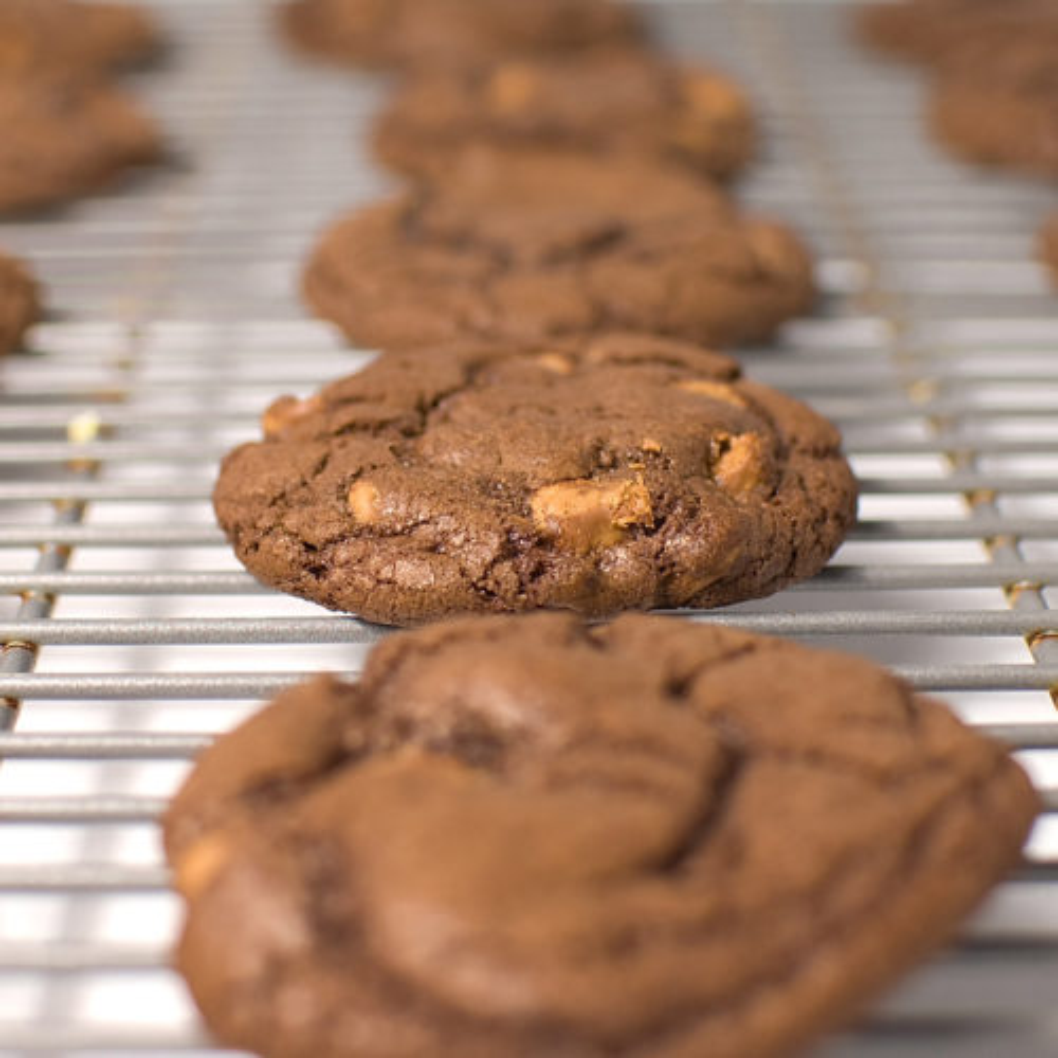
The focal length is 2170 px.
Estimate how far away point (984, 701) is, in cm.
24.3
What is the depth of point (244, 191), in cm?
34.8
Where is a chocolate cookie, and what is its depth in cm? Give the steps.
Position in the image: (538, 481)
Edges: (214, 494), (849, 475)
Apparent size = sqrt((849 - 214)^2 + (494 - 475)^2) = 635 px
Physical size: about 7.2 cm
Distance from the camera = focal length * physical size / apparent size = 2170 * 7.2 / 635 = 24.6 cm
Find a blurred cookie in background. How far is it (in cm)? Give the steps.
Position in the image: (570, 111)
Edges: (379, 119), (752, 111)
Apparent size = sqrt((752 - 379)^2 + (119 - 111)^2) = 373 px
Physical size: about 6.0 cm
Distance from the camera = focal length * physical size / apparent size = 2170 * 6.0 / 373 = 34.9 cm
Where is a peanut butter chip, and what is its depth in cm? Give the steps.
Position in the image: (591, 511)
Edges: (534, 515), (652, 508)
Apparent size = sqrt((652 - 534)^2 + (515 - 508)^2) = 118 px
Physical size: about 1.3 cm
Distance from the camera = focal length * physical size / apparent size = 2170 * 1.3 / 118 = 23.9 cm
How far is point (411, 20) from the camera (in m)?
0.398
